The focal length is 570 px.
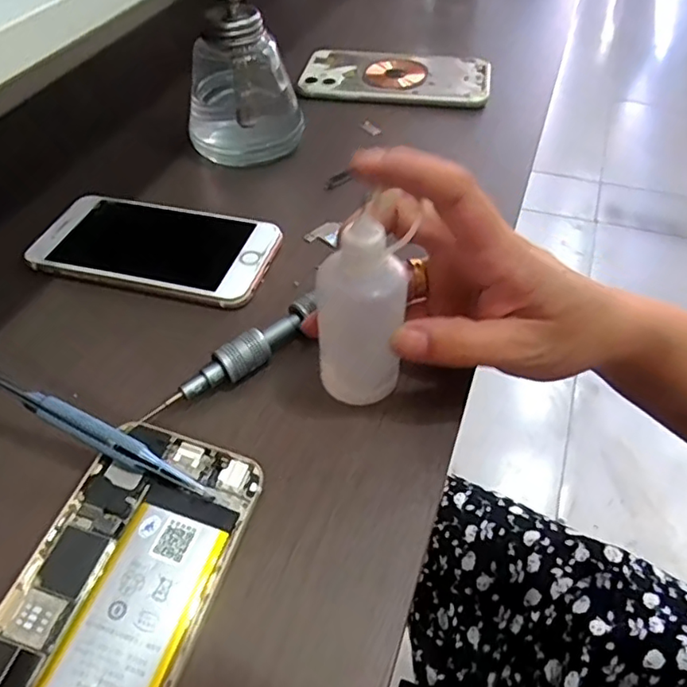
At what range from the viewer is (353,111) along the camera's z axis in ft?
1.43

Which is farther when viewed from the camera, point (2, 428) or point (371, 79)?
point (371, 79)

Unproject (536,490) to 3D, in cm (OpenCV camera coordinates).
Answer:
(40.1, 30.7, 118.5)

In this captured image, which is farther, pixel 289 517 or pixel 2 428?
pixel 2 428

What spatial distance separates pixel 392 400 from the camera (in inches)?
10.18

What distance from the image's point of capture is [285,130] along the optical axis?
0.40 m

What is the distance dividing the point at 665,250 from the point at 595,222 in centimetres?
20.6

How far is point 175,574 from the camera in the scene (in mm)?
205

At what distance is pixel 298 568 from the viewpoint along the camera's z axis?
210 millimetres

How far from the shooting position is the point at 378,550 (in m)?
0.22

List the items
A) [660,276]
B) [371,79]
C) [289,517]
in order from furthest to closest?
[660,276]
[371,79]
[289,517]

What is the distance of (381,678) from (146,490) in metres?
0.11

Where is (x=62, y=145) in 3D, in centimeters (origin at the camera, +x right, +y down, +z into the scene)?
(-18.6, -13.2, 37.8)

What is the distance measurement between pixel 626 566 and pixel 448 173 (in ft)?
1.43

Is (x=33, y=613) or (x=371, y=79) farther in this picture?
(x=371, y=79)

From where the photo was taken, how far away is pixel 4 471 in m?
0.24

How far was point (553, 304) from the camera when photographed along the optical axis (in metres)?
0.22

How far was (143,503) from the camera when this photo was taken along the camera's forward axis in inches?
8.66

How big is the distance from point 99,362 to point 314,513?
5.35 inches

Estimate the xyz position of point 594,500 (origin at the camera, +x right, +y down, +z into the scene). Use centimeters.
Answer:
(50.7, 31.7, 115.1)

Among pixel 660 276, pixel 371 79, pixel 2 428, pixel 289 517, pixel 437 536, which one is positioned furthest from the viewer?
pixel 660 276
